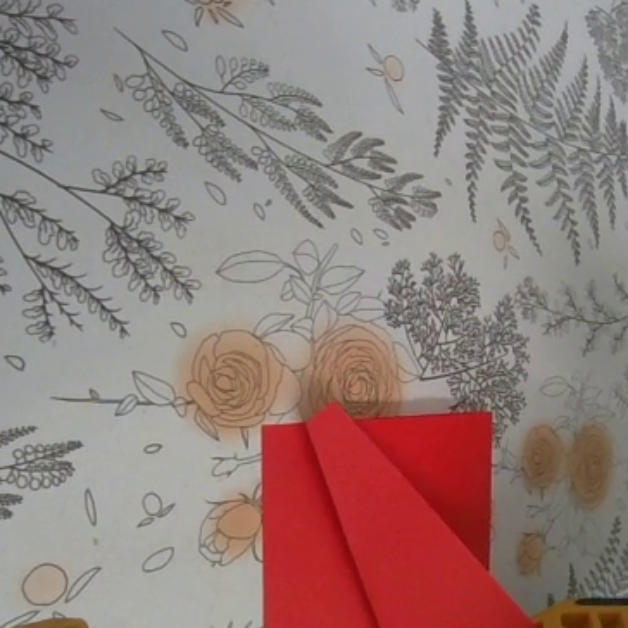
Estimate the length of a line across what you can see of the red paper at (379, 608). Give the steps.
Real size ~ 7.7 cm
Endpoints: (266, 608), (516, 608)
Size in pixels = 516 - 266 = 250 px
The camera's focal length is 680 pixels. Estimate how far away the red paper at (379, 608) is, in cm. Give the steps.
Distance from the camera = focal length * real size / size in pixels = 680 * 7.7 / 250 = 20.9 cm
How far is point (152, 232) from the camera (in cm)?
16.3
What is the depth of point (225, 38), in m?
0.175
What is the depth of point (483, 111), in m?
0.250
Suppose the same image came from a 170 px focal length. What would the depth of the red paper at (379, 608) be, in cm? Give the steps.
Distance from the camera = focal length * real size / size in pixels = 170 * 7.7 / 250 = 5.2 cm
